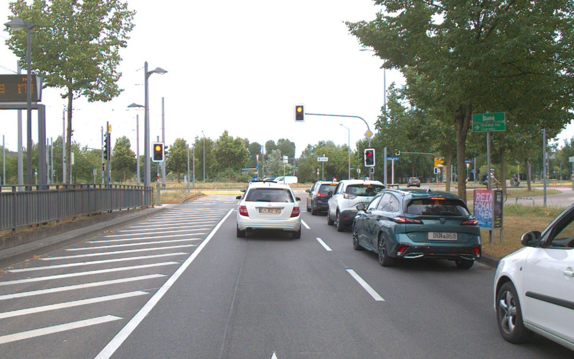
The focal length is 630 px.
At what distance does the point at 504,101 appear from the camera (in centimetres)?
1749

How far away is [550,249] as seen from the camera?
5720 mm

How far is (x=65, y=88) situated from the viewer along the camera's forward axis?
17071mm

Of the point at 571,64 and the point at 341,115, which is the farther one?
the point at 341,115

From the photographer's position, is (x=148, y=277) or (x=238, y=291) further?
(x=148, y=277)

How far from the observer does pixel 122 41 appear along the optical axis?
1803 cm

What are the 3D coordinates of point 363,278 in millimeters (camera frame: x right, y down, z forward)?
(1260, 1555, 10303)

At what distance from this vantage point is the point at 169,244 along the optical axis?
1483 cm

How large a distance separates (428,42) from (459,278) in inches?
302

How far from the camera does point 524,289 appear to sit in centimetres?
606

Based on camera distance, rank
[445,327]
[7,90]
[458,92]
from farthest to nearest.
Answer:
[458,92], [7,90], [445,327]

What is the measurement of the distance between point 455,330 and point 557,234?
5.97 feet

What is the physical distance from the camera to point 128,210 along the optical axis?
24326 mm

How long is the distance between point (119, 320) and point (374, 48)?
13.2m

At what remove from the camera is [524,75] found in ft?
56.3

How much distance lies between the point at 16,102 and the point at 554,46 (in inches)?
537

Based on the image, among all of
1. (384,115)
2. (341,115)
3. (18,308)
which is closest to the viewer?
(18,308)

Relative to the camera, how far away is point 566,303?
5209 mm

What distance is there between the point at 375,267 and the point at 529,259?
225 inches

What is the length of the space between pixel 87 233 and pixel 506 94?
11.6 meters

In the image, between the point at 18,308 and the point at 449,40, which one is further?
the point at 449,40

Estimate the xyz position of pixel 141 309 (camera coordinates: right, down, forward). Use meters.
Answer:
(-1.73, 1.48, 7.41)

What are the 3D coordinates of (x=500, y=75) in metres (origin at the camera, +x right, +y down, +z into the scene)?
(5.47, -2.54, 16.17)
